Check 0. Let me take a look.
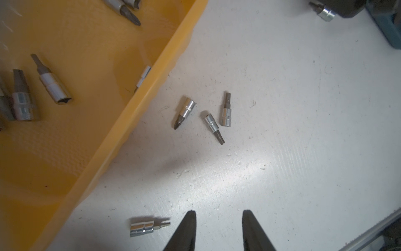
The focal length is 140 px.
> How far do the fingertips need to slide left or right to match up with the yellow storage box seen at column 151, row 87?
left 32 millimeters
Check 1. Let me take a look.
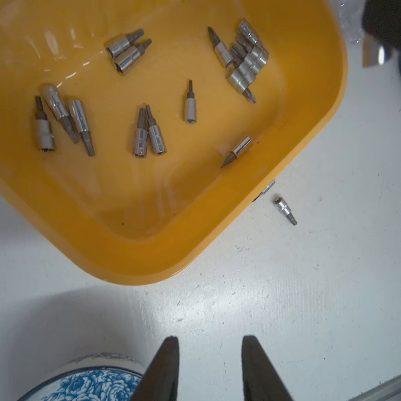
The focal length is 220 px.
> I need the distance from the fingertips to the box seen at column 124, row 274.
57 millimeters
